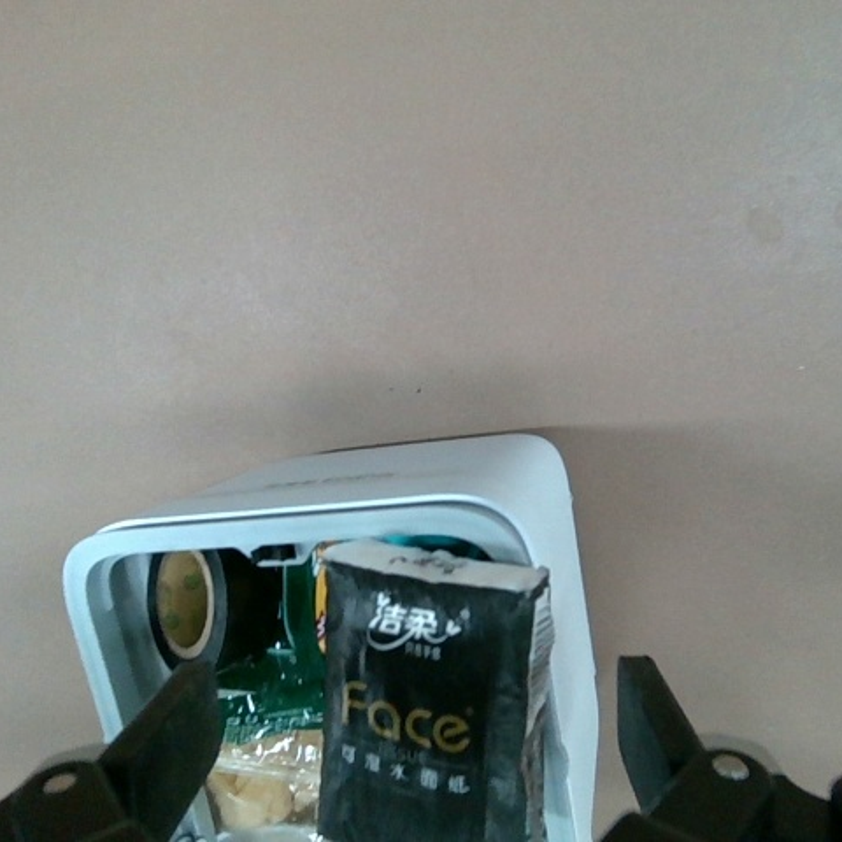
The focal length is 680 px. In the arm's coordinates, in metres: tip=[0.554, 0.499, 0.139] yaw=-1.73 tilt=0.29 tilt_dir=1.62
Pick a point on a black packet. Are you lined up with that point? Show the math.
Black packet: pixel (432, 702)
Going straight down, the gripper lands at: (419, 670)
Error right in the picture ≈ 0.005 m
Error up in the picture ≈ -0.004 m
Picture right, in the arm's axes = (cos(yaw), sin(yaw)) = (cos(-1.73), sin(-1.73)) = (-0.159, -0.987)
Picture up, in the arm's axes = (-sin(yaw), cos(yaw)) = (0.987, -0.159)
Move = error right × picture right + error up × picture up = 0.005 × (-0.159, -0.987) + (-0.004) × (0.987, -0.159) = (-0.005, -0.004) m
New position = tip + move = (0.554, 0.499) + (-0.005, -0.004) = (0.549, 0.495) m
Distance to move = √((-0.005)² + (-0.004)²) = 0.006 m
Lined up (within 0.02 m)? 0.006 < 0.02, so yes
